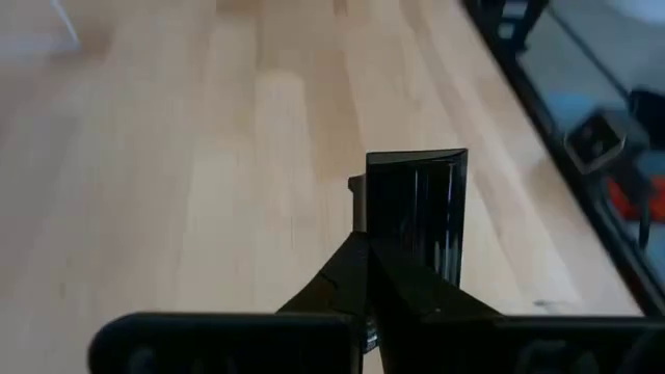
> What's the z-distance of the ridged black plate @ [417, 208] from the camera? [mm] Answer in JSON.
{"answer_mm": 114}
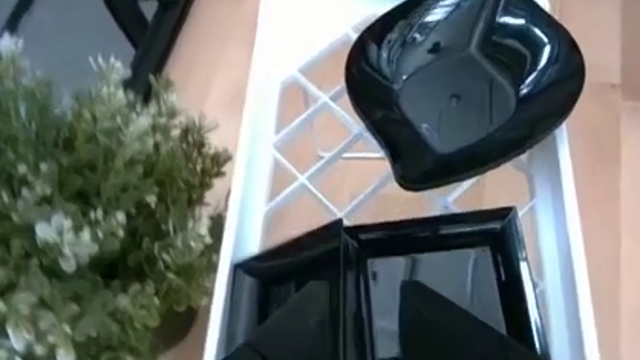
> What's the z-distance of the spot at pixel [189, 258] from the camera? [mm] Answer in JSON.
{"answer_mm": 209}
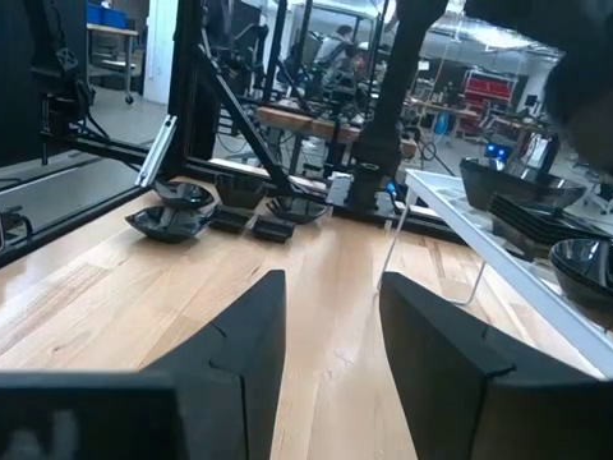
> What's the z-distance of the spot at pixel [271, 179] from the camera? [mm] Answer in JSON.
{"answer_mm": 818}
